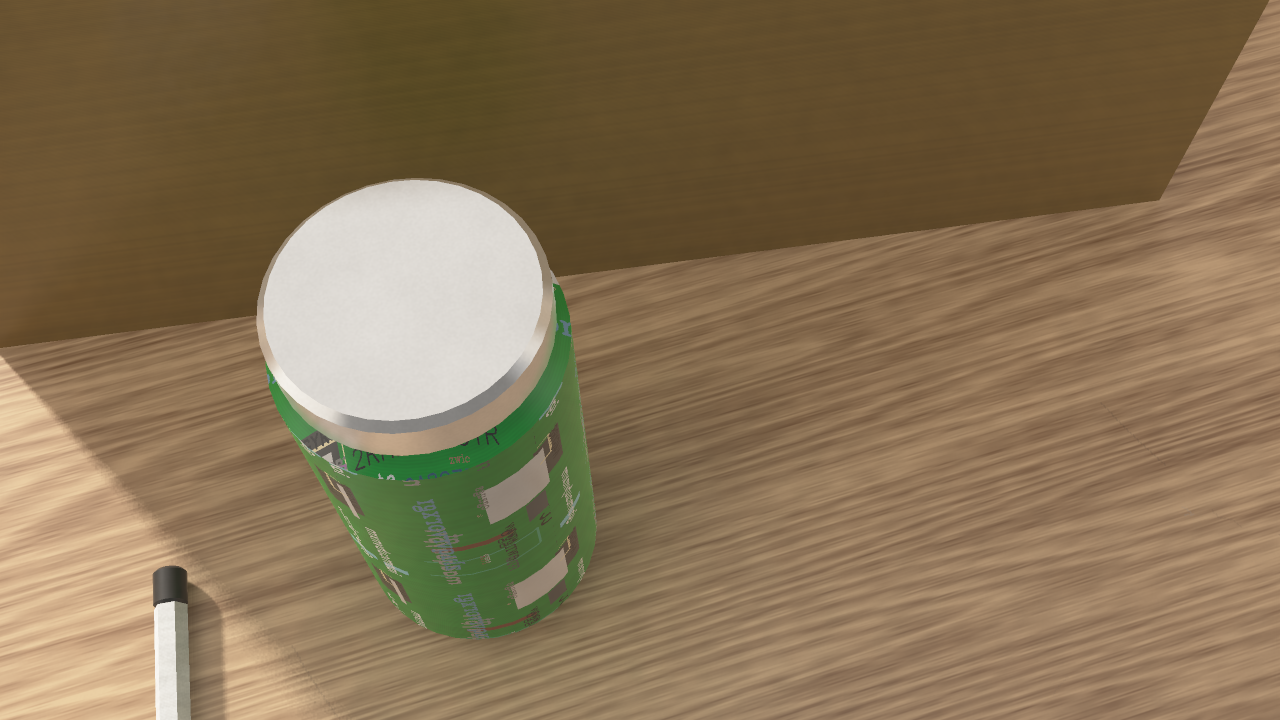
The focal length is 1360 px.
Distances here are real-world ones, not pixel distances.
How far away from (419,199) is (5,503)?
0.211 meters

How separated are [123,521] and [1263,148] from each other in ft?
1.333

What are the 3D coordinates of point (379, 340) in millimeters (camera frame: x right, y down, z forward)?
(-55, -4, 288)

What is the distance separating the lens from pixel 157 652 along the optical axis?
0.397m

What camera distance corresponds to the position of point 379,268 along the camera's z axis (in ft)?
0.972

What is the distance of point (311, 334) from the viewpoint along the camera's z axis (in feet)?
0.948

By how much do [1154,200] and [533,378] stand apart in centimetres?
27.7

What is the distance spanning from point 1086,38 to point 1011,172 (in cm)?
6.4

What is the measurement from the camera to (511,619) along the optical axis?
38.8 cm

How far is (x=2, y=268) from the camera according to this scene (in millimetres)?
416

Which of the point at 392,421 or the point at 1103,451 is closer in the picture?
the point at 392,421

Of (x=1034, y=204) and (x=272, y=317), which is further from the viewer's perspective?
(x=1034, y=204)

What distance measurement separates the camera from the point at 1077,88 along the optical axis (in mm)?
410

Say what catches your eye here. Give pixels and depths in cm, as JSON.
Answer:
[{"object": "jar", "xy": [436, 399], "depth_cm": 28.1}]

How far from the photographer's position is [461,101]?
377mm

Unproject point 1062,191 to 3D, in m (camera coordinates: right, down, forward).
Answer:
(0.143, -0.057, 0.460)

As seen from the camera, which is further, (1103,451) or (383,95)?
(1103,451)

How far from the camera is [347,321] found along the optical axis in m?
0.290
